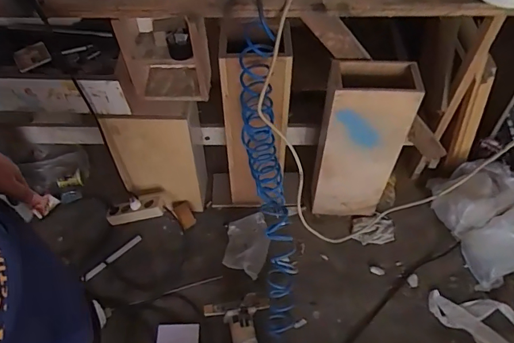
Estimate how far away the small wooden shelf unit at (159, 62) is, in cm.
106.3
